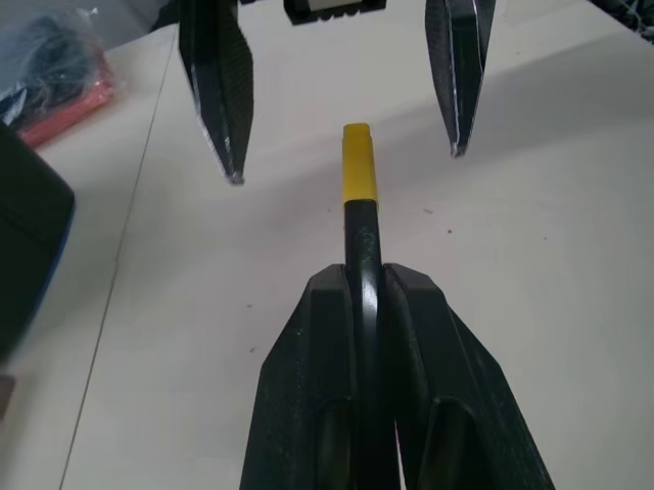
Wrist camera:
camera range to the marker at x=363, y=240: 10.1 centimeters
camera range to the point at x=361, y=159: 11.5 centimeters
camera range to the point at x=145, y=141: 38.3 centimeters
